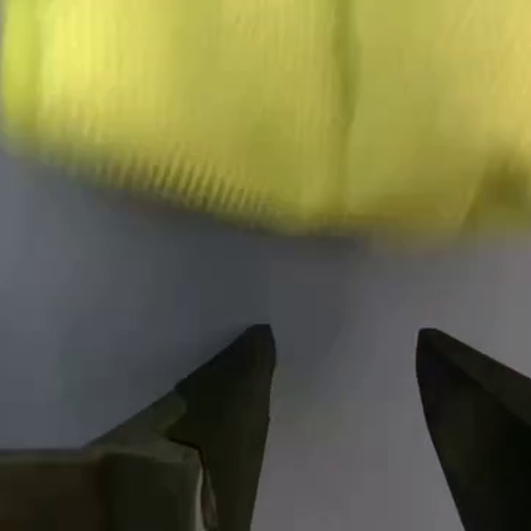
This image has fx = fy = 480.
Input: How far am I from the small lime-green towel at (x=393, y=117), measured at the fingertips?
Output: Approximately 53 millimeters.
